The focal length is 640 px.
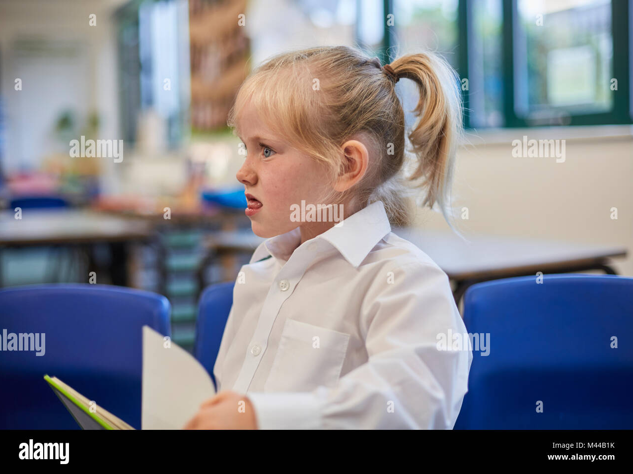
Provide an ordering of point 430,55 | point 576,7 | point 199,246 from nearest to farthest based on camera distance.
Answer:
point 430,55 < point 576,7 < point 199,246

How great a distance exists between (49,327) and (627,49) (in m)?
2.12

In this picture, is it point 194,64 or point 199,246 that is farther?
point 194,64

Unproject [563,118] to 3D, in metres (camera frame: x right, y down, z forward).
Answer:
(1.02, -0.49, 2.64)

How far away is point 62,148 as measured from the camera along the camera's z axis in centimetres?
907

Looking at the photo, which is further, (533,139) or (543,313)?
(533,139)

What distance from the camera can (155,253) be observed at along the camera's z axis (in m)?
3.50

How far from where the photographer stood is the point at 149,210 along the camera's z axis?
3520mm

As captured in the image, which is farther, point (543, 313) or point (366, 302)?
point (543, 313)

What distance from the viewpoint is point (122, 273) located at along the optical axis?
3.38 m

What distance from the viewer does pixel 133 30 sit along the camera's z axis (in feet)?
24.1

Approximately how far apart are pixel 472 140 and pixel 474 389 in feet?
6.36

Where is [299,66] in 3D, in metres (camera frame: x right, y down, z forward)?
(-0.02, -0.25, 0.93)

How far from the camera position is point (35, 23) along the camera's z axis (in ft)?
28.9

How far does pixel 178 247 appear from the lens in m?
3.01

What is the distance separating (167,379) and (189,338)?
240 cm

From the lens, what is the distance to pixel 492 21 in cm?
299

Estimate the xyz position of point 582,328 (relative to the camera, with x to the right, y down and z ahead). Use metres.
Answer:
(0.45, 0.16, 1.09)

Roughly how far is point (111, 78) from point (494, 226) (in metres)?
6.97

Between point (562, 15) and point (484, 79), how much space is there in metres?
0.53

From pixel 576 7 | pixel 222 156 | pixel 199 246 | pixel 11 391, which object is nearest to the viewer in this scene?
pixel 11 391

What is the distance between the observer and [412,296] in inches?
28.1

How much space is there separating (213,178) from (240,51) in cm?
104
